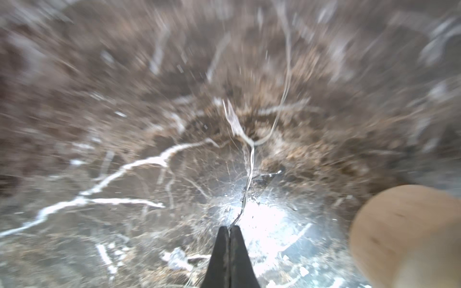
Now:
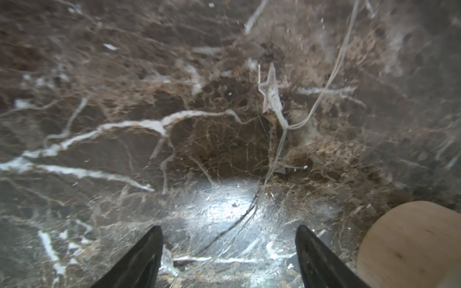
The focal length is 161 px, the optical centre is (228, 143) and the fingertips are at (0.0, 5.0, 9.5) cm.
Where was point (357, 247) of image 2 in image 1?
[347, 236]
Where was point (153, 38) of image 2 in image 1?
[146, 102]
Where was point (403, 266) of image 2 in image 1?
[379, 250]
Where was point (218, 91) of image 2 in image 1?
[196, 127]
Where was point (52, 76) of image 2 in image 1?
[91, 141]
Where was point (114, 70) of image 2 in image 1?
[126, 128]
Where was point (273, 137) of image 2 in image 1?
[246, 152]
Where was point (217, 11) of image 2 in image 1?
[185, 72]
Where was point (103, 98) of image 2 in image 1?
[122, 148]
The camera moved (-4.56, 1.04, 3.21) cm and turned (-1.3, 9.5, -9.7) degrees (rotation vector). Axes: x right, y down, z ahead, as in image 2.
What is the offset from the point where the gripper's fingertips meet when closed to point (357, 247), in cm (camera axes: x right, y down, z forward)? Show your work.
Same point in image 1: (347, 236)
Lens distortion: small
With the camera's turn undone = (347, 236) rotated by (1.3, -9.5, 9.7) degrees = (294, 238)
Shift in x = 294 - 357 = -63 px
Pixels from centre = 294 - 228 = 66 px
Depth = (focal length * move right - pixels from centre * move ahead) / shift = (161 * (-4.56) - 66 * 3.21) / (-63) = (-734.16 - 211.86) / (-63) = -946.02 / (-63) = 15.0 cm
Right of the camera ~ 12.0 cm
Down from the camera ~ 9.1 cm
Offset = (right, down, depth) - fingertips = (12.0, 9.1, 15.0) - (0.0, 5.0, 9.5) = (12.0, 4.1, 5.5) cm
Between the fingers? no
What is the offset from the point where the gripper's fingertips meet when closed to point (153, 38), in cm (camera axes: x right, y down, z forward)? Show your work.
Same point in image 1: (146, 102)
Lens distortion: small
With the camera's turn undone = (146, 102) rotated by (1.3, -9.5, 9.7) degrees = (118, 76)
Shift in y = 76 - 38 = 38 px
Pixels from centre = 76 - 143 = -67 px
Depth = (focal length * move down - pixels from centre * move ahead) / shift = (161 * 1.04 - (-67) * 3.21) / 38 = (167.44 - (-215.07)) / 38 = 382.51 / 38 = 10.1 cm
Right of the camera ~ -4.7 cm
Down from the camera ~ -6.2 cm
Offset = (right, down, depth) - fingertips = (-4.7, -6.2, 10.1) - (0.0, 5.0, 9.5) = (-4.7, -11.2, 0.6) cm
Between the fingers? no
